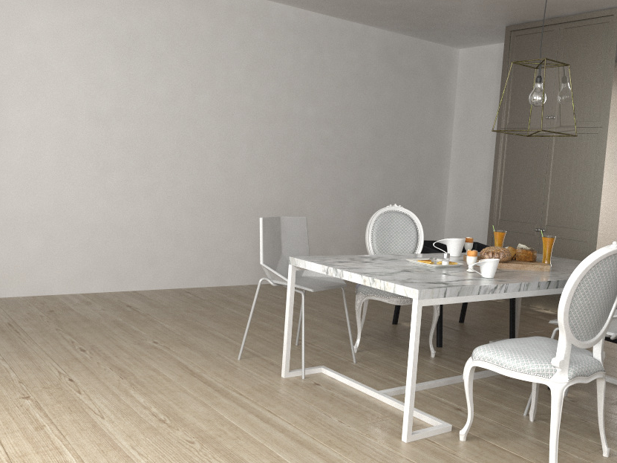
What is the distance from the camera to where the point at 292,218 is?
3.58 m

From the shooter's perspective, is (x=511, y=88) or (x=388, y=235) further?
(x=511, y=88)

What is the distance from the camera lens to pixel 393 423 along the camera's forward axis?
266 centimetres

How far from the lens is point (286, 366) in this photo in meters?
3.16

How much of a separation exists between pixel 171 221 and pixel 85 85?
1.18 meters

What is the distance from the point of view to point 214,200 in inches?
210

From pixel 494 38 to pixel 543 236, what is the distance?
3.39 meters

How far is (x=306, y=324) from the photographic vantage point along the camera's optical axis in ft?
14.1

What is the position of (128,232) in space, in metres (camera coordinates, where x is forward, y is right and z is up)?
(4.97, -1.34, 0.00)

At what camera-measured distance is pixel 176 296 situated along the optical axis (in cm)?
492

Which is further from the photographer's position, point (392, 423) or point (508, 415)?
point (508, 415)

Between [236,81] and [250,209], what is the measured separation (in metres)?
1.06

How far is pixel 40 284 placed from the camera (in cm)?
466

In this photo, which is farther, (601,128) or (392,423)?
(601,128)

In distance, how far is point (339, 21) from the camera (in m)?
5.85

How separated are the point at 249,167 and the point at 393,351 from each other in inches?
92.1

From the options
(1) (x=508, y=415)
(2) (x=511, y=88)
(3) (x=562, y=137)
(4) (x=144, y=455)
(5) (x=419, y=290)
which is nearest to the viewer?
(4) (x=144, y=455)

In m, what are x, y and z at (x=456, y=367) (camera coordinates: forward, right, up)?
(3.52, 0.79, -0.73)

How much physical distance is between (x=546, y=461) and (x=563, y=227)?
10.4 ft

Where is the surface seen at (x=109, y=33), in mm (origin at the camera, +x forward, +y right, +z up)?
(4723, -1415, 1412)

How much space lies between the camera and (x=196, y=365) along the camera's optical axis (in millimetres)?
3283

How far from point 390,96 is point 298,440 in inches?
175

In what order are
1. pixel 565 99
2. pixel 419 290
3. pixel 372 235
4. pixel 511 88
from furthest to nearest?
pixel 511 88, pixel 372 235, pixel 565 99, pixel 419 290
